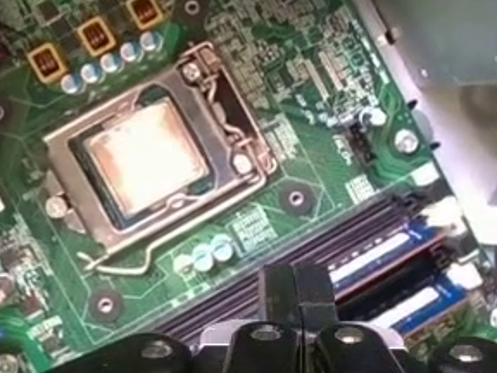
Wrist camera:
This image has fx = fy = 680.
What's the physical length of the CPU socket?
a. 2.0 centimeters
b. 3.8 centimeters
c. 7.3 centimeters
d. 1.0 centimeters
c. 7.3 centimeters
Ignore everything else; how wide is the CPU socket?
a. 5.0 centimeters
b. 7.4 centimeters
a. 5.0 centimeters
